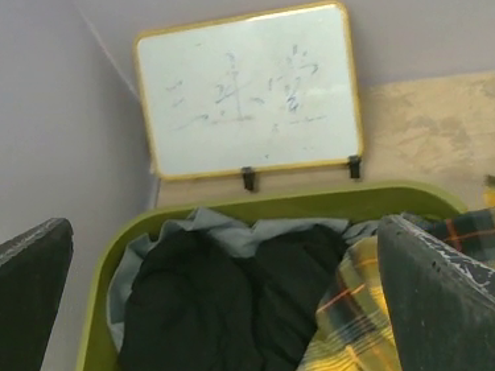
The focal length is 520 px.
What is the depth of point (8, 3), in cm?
54.8
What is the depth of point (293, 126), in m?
0.694
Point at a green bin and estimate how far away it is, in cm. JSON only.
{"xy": [367, 201], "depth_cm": 51.8}
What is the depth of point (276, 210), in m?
0.536
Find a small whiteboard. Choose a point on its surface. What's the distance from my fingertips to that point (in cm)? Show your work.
Where the fingertips would meet: pixel (223, 225), depth ≈ 14.8 cm
Small whiteboard: pixel (247, 91), depth ≈ 70.0 cm
Ahead = object depth - fingertip depth = 70.0 - 14.8 = 55.2 cm
Right of the fingertips ≈ 0.2 cm
Down from the fingertips ≈ -8.9 cm
Straight-line distance = sqrt(ahead^2 + right^2 + down^2) = sqrt(55.2^2 + 0.2^2 + (-8.9)^2) = 55.9 cm
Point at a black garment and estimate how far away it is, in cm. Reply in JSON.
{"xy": [221, 326], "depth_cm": 50.2}
